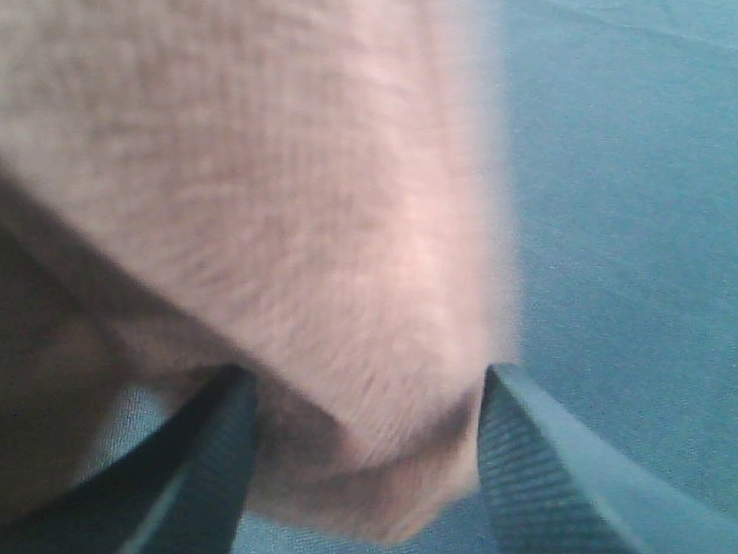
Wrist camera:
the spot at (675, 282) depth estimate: 371 mm.
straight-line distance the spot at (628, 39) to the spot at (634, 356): 321 mm.
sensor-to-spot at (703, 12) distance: 552 mm.
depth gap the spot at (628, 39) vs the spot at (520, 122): 69 mm.
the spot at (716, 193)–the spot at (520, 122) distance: 141 mm.
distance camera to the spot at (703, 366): 340 mm.
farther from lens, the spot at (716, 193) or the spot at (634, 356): The spot at (716, 193).
